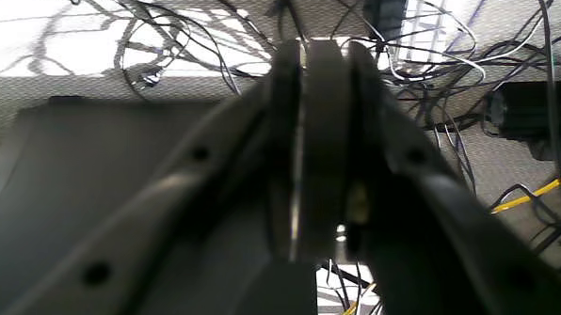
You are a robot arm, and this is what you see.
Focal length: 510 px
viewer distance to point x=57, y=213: 707 mm
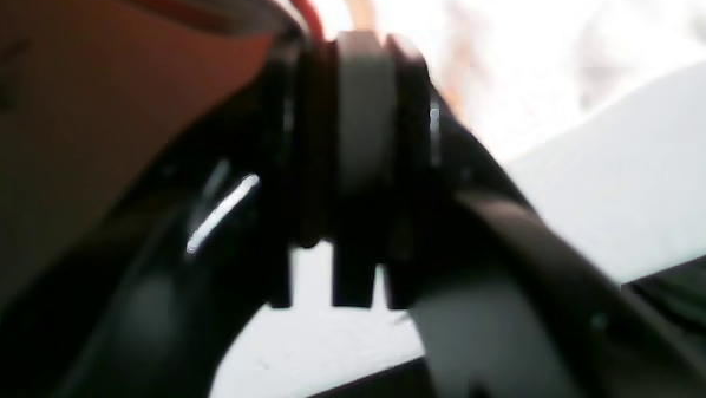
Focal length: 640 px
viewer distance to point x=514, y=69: 159 mm
